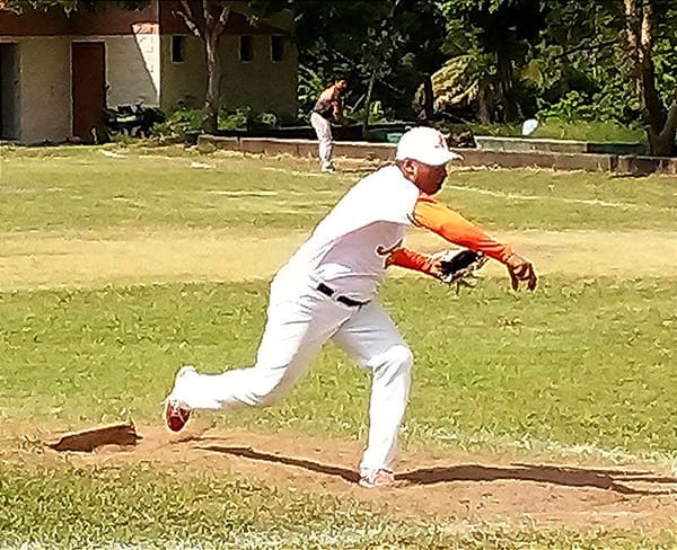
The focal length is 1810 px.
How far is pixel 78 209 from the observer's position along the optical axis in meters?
25.8

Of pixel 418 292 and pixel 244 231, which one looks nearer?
pixel 418 292

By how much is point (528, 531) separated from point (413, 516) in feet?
1.96

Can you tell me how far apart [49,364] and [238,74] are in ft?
123

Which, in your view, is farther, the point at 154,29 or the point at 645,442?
the point at 154,29

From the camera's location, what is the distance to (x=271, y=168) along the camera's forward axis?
113 ft

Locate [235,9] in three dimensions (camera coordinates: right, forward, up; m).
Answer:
(-2.50, 43.78, 6.44)

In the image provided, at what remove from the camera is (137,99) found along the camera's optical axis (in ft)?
156

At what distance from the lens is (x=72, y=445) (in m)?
9.81

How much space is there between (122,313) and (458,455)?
605 cm

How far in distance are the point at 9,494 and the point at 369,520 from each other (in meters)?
1.70

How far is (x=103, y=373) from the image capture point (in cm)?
1253

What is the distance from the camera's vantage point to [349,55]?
48906 mm

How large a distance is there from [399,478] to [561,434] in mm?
1848

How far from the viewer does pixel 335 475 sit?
9102 mm

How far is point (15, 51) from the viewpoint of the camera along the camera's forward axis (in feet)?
154

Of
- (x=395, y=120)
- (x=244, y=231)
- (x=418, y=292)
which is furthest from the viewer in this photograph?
(x=395, y=120)

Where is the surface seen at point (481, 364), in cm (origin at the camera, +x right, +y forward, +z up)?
(102, 1296, -64)

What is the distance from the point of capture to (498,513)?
822 cm

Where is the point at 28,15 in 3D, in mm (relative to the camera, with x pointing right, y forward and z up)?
(-7990, 46594, 6709)

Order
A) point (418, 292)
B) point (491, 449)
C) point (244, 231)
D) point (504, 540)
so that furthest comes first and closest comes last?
point (244, 231)
point (418, 292)
point (491, 449)
point (504, 540)

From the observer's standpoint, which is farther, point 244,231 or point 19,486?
point 244,231

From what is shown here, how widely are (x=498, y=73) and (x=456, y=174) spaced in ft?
39.6
